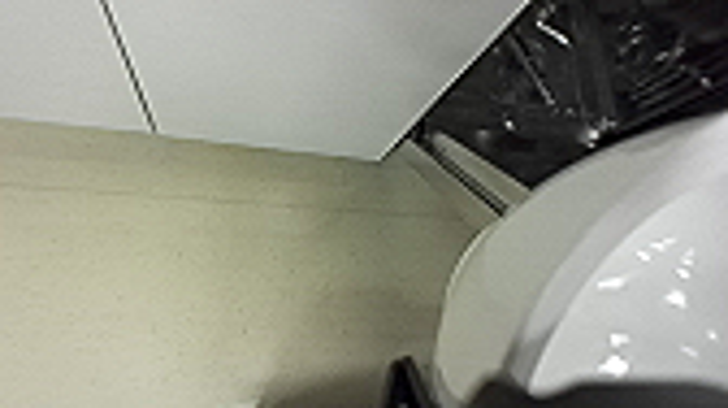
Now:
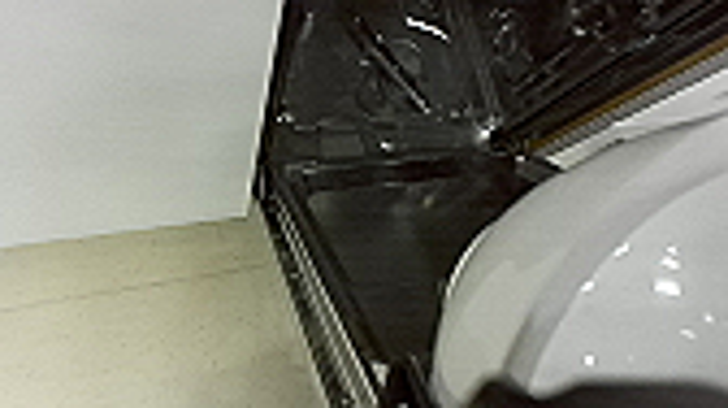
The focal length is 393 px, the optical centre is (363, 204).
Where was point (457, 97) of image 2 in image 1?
[573, 98]
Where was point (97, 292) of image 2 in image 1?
[240, 201]
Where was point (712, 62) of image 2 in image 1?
out of view
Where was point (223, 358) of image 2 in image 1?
[333, 282]
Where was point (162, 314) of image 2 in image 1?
[289, 232]
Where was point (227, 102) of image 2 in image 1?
[467, 24]
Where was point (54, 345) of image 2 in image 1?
[201, 236]
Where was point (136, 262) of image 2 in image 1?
[274, 183]
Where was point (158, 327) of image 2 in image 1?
[284, 243]
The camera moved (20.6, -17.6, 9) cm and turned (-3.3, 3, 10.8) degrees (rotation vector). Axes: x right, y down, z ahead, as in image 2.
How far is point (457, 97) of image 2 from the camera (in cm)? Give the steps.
Same point in image 1: (573, 98)
Lens distortion: small
Corrected for the turn = (573, 98) rotated by (3.3, -3, -10.8) degrees = (526, 41)
Disparity in x = 526 − 457 = 69 px
Pixels from centre = 526 − 363 = 163 px
Depth = (focal length × move right − pixels from centre × move ahead) / disparity = (393 × 20.6 − 163 × 9) / 69 = (8095.8 − 1467) / 69 = 6628.8 / 69 = 96.1 cm
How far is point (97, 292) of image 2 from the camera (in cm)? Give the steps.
Same point in image 1: (240, 201)
Lens distortion: small
Corrected for the turn = (240, 201) rotated by (3.3, -3, -10.8) degrees = (217, 204)
Disparity in x = 217 − 97 = 120 px
Pixels from centre = 217 − 363 = -146 px
Depth = (focal length × move right − pixels from centre × move ahead) / disparity = (393 × 20.6 − (-146) × 9) / 120 = (8095.8 − (-1314)) / 120 = 9409.8 / 120 = 78.4 cm
